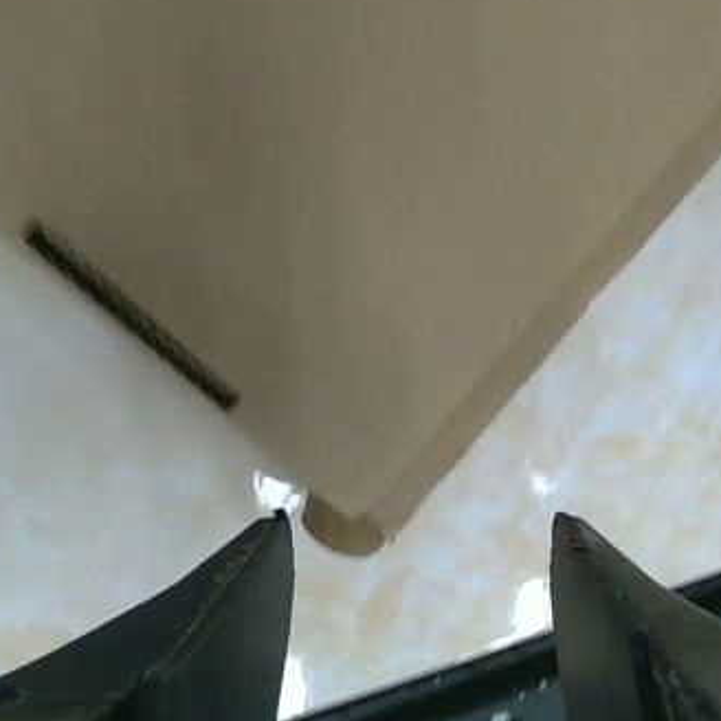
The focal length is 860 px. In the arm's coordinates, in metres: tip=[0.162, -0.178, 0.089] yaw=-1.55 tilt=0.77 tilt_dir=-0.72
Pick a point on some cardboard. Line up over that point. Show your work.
Cardboard: pixel (350, 143)
Where the gripper would land: (298, 452)
Offset right in the image ≈ 0.012 m
Offset up in the image ≈ 0.064 m
Image right, in the arm's axes = (cos(yaw), sin(yaw)) = (cos(-1.55), sin(-1.55)) = (0.021, -1.000)
Image up, in the arm's axes = (-sin(yaw), cos(yaw)) = (1.000, 0.021)
Move = offset right × image right + offset up × image up = 0.012 × (0.021, -1.000) + 0.064 × (1.000, 0.021) = (0.064, -0.011) m
Target = tip + move = (0.162, -0.178) + (0.064, -0.011) = (0.226, -0.189) m
Distance to move = √(0.064² + (-0.011)²) = 0.065 m
Lined up already (within 0.02 m)? 0.065 ≥ 0.02, so no
